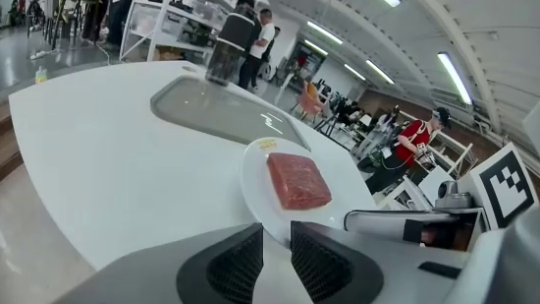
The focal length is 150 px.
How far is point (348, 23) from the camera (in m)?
2.922
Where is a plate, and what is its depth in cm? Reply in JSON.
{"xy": [254, 183], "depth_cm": 13.2}
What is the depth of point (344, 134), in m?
3.585
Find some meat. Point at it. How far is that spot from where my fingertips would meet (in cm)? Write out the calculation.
Where the fingertips would meet: at (287, 216), depth ≈ 11.0 cm
Meat: at (298, 181), depth ≈ 14.1 cm
Forward = object depth − fingertip depth = 14.1 − 11.0 = 3.1 cm
Right of the fingertips ≈ 1.3 cm
Down from the fingertips ≈ -2.1 cm
Total distance = √(forward² + right² + down²) = √(3.1² + 1.3² + (-2.1)²) = 4.0 cm
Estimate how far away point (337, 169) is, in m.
0.401
